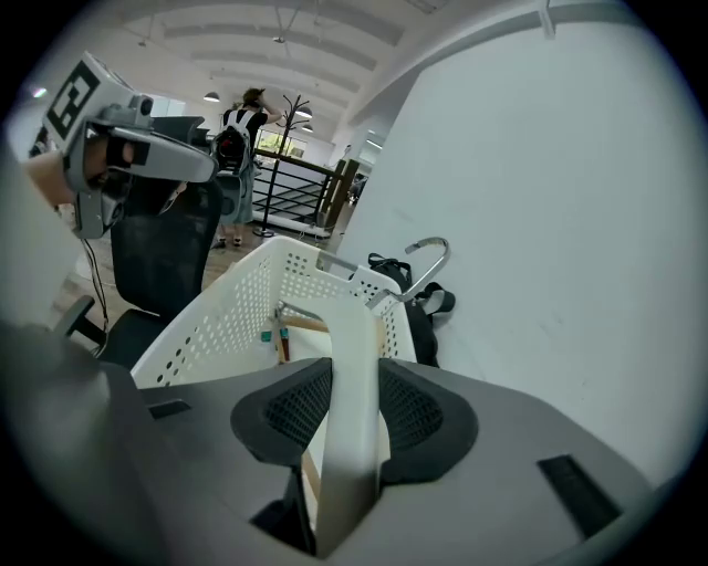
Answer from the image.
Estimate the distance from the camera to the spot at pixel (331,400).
The camera is 9.9 cm from the spot at pixel (331,400).
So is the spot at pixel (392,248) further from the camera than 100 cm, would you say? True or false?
false
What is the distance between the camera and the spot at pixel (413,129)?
That's 76.4 cm.
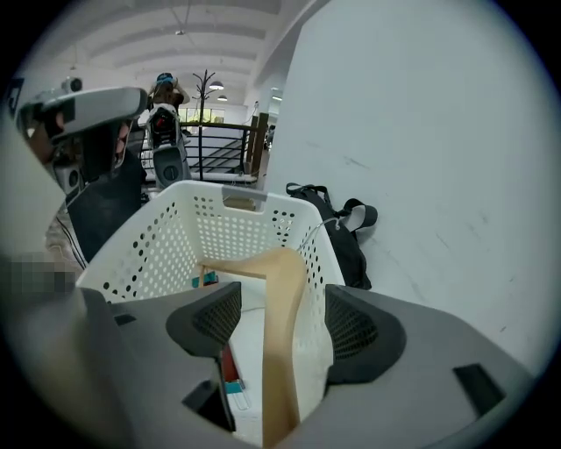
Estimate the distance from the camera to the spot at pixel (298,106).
The camera is 70.9 cm from the spot at pixel (298,106).
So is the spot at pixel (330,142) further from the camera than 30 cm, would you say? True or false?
true
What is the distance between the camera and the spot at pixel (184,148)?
That's 122.1 cm.
